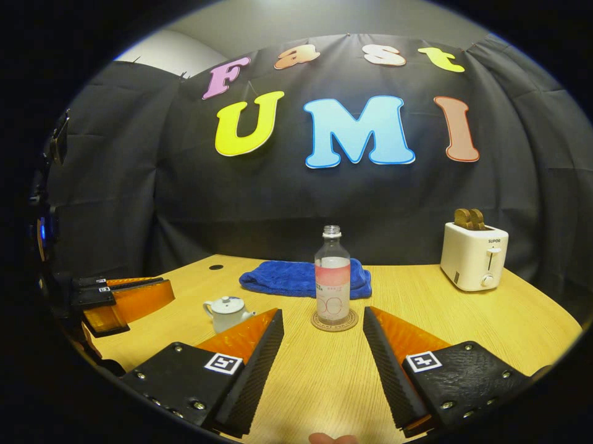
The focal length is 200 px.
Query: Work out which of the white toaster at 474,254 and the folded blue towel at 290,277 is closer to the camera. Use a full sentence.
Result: In the comparison between the white toaster at 474,254 and the folded blue towel at 290,277, the closer to the camera is the white toaster.
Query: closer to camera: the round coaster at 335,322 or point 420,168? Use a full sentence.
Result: Between the round coaster at 335,322 and point 420,168, the one that comes first in depth is the round coaster at 335,322.
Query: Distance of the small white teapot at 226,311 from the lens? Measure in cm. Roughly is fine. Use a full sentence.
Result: The distance between the lens and the small white teapot at 226,311 is 27 cm.
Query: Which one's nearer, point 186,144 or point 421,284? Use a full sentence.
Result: Measured from the camera, the closer of point 186,144 and point 421,284 is point 421,284.
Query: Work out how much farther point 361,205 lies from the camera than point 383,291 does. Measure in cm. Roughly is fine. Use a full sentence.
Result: Seen from the camera, point 361,205 lies further off than point 383,291 by about 19 cm.
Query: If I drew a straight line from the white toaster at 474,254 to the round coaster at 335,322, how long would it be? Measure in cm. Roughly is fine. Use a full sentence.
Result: The round coaster at 335,322 lies at a distance from the white toaster at 474,254 of about 33 cm.
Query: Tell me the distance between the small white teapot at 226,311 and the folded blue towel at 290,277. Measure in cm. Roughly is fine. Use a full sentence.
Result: The real-world distance between the small white teapot at 226,311 and the folded blue towel at 290,277 is approximately 24 cm.
